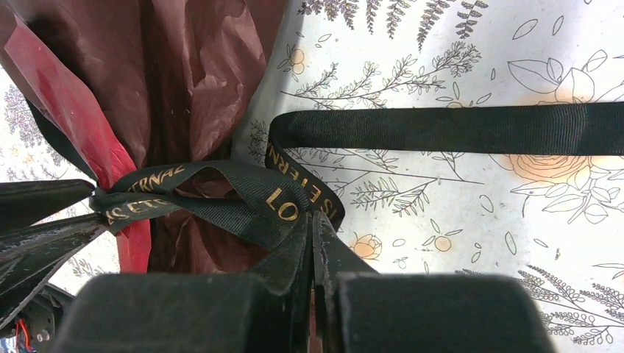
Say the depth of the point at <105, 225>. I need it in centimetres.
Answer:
~17.5 cm
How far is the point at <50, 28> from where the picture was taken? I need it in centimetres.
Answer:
~16.0 cm
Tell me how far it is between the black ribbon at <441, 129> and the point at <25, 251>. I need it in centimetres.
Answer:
~22.2 cm
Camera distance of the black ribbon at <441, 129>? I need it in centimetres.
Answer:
~17.9 cm
